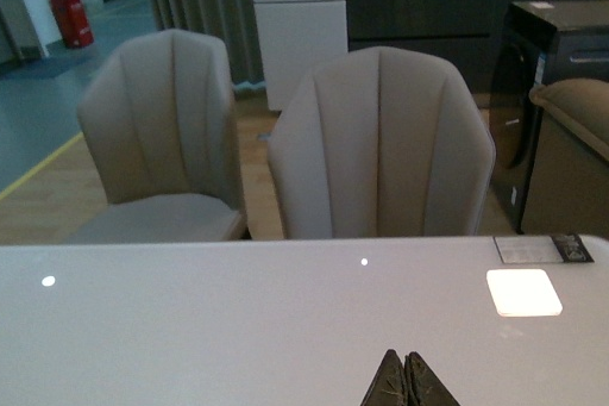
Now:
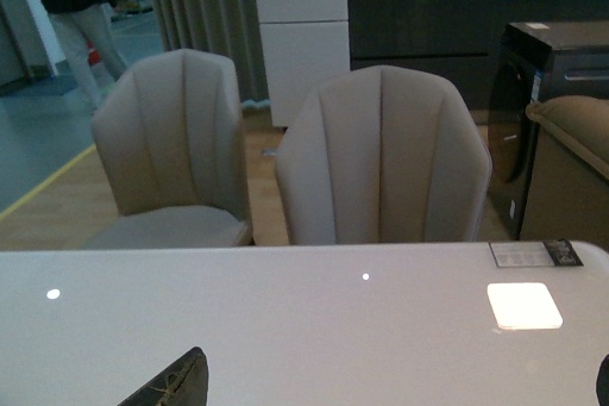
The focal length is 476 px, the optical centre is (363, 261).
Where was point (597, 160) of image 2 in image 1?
[604, 146]
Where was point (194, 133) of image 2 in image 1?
[185, 118]
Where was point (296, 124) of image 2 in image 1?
[290, 108]
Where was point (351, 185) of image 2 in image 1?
[348, 173]
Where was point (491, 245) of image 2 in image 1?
[496, 240]
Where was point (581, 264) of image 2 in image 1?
[591, 261]
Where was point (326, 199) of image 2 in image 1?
[322, 188]
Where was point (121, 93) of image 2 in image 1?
[108, 76]
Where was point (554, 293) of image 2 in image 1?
[562, 290]
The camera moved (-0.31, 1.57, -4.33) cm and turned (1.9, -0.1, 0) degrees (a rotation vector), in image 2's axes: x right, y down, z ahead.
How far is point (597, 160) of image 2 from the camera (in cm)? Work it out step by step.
Same point in image 1: (604, 146)
Lens distortion: small
With the camera's turn undone = (604, 146) rotated by (-1.9, 0.1, 0) degrees = (603, 162)
Shift in x = 603 - 597 = 6 px, too small to triangulate
Depth ~ 136.3 cm
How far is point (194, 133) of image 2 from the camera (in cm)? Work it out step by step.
Same point in image 1: (185, 118)
Lens distortion: small
With the camera's turn undone = (185, 118) rotated by (-1.9, 0.1, 0) degrees = (188, 135)
Shift in x = 188 - 194 = -6 px, too small to triangulate
Depth ~ 140.2 cm
